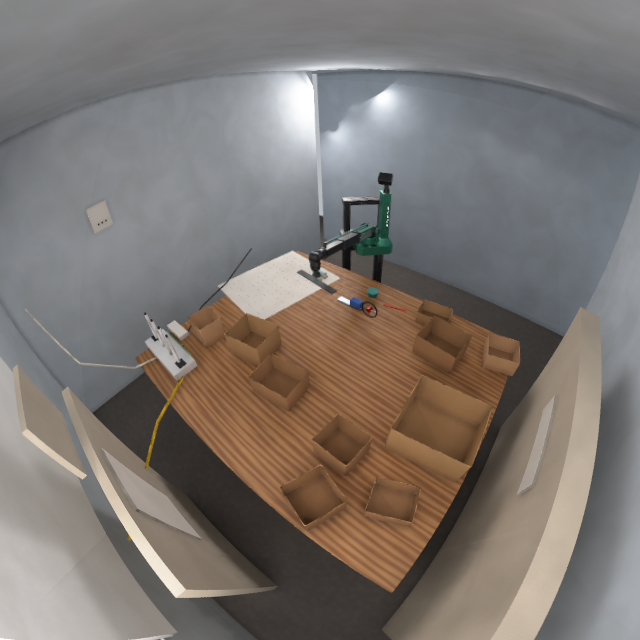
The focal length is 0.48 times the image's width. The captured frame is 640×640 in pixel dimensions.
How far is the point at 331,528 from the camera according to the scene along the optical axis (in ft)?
3.863

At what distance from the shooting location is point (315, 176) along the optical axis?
3718 mm

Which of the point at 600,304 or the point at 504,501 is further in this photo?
the point at 600,304

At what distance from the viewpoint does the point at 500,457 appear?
1665mm

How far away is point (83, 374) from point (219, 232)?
1989 millimetres

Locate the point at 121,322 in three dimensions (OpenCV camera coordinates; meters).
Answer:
(-1.858, 0.023, 2.448)

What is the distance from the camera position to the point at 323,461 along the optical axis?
1443 millimetres

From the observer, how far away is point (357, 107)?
311.9 cm

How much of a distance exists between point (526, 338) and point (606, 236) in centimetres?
149.9

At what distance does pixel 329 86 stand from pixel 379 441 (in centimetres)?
399.7

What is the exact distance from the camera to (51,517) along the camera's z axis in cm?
61.5

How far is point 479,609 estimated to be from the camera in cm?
56.2

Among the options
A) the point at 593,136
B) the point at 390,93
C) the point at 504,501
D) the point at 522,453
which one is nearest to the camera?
the point at 504,501

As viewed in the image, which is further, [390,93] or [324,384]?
[390,93]

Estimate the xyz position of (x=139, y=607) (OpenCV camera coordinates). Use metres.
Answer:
(-0.656, 1.045, 0.612)

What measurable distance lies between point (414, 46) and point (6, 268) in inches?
121.73

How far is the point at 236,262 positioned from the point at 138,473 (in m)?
2.591

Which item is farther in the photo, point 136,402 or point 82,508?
point 136,402

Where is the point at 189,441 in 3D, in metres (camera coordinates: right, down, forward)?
(-1.103, 1.027, 2.284)

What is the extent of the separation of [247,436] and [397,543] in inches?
37.68

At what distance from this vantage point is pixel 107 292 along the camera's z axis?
7.305 feet

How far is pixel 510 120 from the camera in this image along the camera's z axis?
2.144m

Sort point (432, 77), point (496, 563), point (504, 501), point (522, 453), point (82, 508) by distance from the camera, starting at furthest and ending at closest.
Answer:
point (432, 77) > point (522, 453) > point (504, 501) > point (82, 508) > point (496, 563)
